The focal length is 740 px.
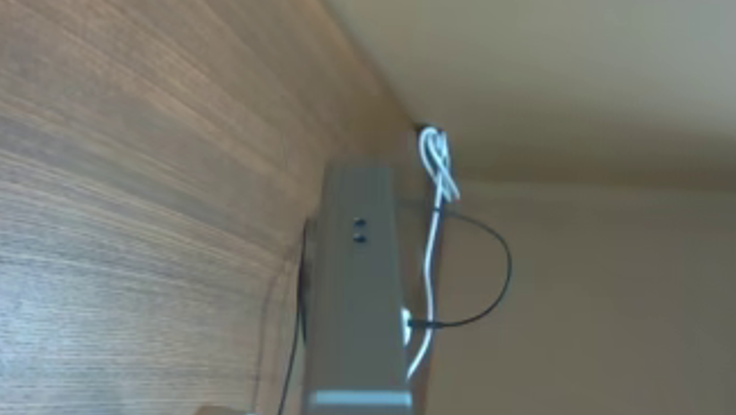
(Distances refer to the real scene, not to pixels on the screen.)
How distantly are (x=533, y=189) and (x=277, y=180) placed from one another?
0.643 metres

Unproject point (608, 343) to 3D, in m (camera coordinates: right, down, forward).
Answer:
(0.350, 0.198, 1.072)

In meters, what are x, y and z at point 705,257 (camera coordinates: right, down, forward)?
(0.480, 0.071, 1.049)

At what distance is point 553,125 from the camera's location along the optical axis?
2.965 ft

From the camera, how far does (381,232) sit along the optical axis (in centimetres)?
11.0

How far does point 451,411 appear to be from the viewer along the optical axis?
1127 millimetres

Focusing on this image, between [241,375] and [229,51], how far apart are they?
23.4cm

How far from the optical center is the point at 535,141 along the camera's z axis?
3.183 feet

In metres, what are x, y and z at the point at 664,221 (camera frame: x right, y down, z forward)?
(0.431, 0.020, 1.072)

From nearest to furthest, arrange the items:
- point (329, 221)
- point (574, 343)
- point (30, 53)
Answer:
point (329, 221), point (30, 53), point (574, 343)

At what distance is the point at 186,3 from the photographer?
0.446 metres

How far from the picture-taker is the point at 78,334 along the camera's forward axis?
14.55 inches

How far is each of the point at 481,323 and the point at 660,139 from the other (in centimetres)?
39.3

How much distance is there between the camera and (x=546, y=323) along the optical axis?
1.102 meters

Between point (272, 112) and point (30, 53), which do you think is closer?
point (30, 53)

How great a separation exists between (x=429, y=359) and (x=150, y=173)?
802 millimetres

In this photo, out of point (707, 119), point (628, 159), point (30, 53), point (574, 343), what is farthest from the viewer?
point (574, 343)

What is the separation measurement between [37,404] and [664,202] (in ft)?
3.098

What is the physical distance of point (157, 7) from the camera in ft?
1.374

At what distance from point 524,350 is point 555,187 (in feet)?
0.826

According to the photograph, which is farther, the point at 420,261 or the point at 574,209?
the point at 574,209

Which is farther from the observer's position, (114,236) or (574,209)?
(574,209)

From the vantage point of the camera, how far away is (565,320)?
109.4 cm
